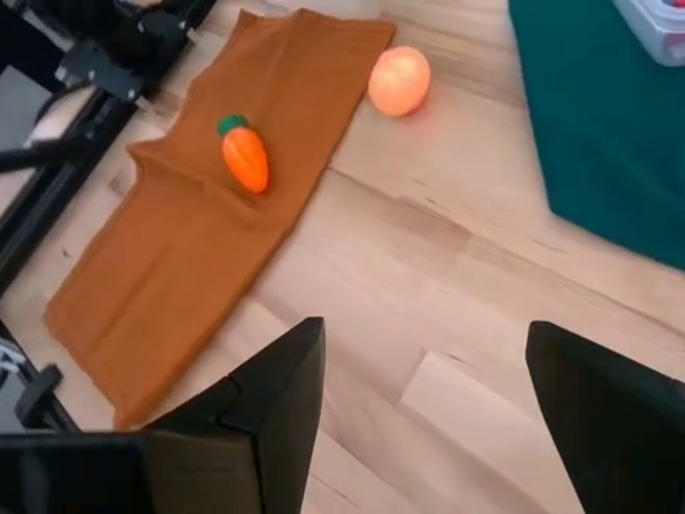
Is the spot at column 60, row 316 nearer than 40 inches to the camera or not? Yes.
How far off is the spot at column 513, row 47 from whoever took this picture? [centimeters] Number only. 39.1
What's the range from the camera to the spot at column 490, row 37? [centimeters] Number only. 40.5
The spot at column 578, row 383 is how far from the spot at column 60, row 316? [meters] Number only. 0.565
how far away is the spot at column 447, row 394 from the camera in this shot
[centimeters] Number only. 31.5
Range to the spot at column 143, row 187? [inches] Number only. 21.2
